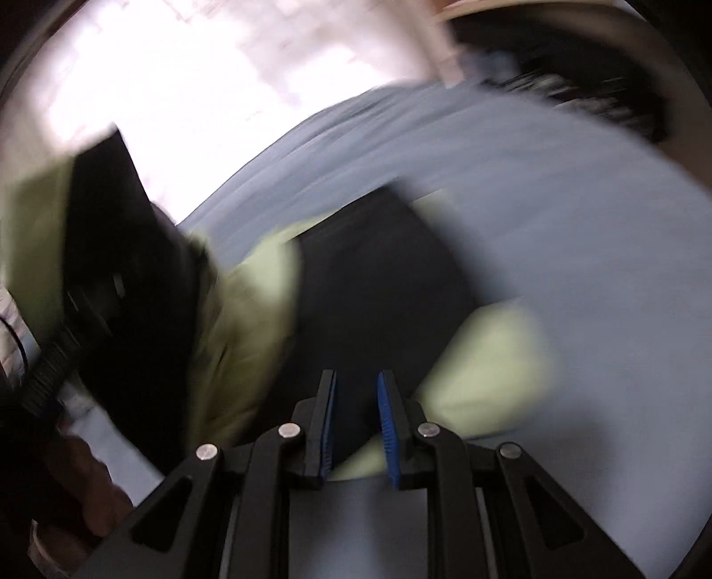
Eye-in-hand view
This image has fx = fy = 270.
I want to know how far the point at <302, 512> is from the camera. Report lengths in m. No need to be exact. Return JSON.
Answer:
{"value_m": 0.13}
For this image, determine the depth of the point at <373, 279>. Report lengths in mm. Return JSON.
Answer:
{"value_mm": 219}
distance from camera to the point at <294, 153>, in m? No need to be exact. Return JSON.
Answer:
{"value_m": 0.66}
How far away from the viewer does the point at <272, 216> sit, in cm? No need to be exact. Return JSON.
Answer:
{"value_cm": 45}
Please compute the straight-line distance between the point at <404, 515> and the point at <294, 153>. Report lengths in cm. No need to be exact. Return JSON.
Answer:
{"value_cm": 79}
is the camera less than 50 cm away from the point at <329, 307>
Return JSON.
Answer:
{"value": true}
